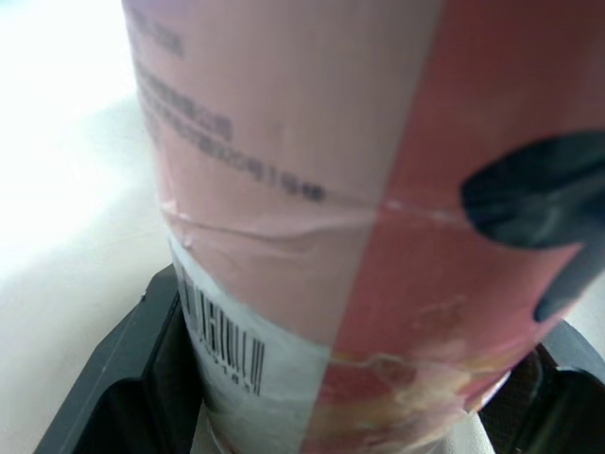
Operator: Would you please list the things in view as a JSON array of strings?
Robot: ["pink and red cylindrical container", "barcode", "printed text", "dark gripper fingers", "pale surface"]
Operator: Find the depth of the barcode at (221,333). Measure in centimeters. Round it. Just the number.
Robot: 6
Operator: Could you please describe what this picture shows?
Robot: A close-up, slightly blurry view shows a pink and red cylindrical container with printed text and a barcode, positioned between dark gripper fingers above a pale surface.
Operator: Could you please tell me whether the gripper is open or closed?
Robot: The gripper is open, with its fingers apart on either side of the container.
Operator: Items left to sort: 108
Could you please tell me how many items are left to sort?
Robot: There are 108 items left to sort.
